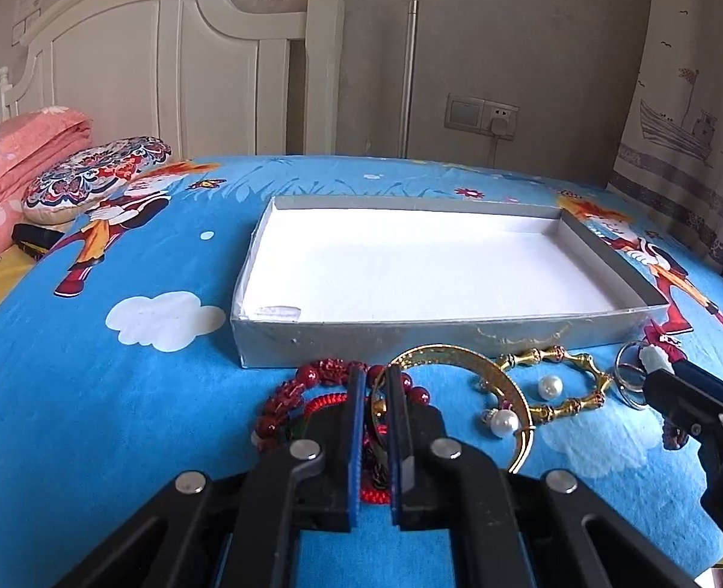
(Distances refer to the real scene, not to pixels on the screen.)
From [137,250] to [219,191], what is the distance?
0.143 m

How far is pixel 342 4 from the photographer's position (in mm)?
670

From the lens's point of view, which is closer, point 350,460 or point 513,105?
point 350,460

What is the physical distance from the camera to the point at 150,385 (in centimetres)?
17.4

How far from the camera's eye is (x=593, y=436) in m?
0.159

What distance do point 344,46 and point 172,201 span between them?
2.111ft

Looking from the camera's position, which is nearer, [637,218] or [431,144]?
[637,218]

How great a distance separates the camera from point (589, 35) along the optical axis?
61.6cm

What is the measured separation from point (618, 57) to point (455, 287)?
0.901 meters

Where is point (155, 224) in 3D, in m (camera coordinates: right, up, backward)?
(-0.211, 0.069, -0.333)

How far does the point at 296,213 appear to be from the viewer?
1.039 feet

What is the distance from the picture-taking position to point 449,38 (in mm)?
708

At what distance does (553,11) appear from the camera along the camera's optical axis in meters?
0.609

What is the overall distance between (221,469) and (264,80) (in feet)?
2.953

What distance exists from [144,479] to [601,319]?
265mm

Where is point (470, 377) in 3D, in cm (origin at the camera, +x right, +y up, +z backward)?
(6.0, -4.6, -19.4)

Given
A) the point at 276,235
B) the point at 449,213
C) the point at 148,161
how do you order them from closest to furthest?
the point at 276,235
the point at 449,213
the point at 148,161

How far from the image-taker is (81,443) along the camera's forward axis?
136 millimetres

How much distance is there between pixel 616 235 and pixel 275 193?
42.9 cm

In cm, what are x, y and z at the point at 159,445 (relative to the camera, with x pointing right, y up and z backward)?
(-9.6, -7.1, -14.6)

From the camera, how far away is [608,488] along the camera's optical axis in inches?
5.19

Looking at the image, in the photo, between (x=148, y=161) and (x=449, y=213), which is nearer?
(x=449, y=213)

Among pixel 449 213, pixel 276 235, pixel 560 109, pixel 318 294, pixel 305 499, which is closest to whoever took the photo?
pixel 305 499
